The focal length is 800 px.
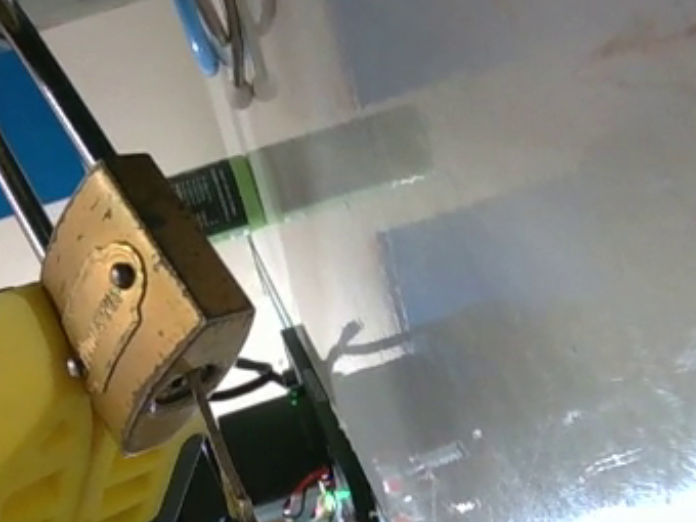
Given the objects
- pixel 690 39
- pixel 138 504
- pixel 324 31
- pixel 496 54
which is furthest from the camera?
pixel 324 31

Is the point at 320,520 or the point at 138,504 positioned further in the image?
the point at 320,520

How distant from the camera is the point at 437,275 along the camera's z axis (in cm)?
14.7

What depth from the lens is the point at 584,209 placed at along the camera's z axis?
0.08 meters

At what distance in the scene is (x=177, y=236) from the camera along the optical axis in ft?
0.32

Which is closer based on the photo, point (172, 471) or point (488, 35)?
point (488, 35)

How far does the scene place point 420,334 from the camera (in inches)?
6.90

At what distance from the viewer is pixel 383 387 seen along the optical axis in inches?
9.66

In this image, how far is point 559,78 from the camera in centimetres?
8.1

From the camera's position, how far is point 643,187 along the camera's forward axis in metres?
0.07

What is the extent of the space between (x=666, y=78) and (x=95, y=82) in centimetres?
69.3

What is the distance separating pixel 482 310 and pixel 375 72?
49 millimetres

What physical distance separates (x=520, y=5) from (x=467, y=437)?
9.8 centimetres

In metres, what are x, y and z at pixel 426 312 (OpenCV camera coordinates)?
(0.015, 0.010, 0.162)

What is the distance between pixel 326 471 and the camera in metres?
0.46

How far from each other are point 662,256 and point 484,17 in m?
0.04

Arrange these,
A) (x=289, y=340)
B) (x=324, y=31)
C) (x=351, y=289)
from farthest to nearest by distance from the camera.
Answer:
(x=289, y=340), (x=351, y=289), (x=324, y=31)

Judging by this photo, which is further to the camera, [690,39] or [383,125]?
[383,125]

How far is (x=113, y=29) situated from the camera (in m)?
0.69

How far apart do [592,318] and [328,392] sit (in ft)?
1.17

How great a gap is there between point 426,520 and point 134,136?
558 millimetres

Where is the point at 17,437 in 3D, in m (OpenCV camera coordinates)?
(-0.044, 0.023, 0.101)

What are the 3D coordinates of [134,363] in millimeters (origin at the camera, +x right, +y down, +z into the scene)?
(-27, 13, 98)
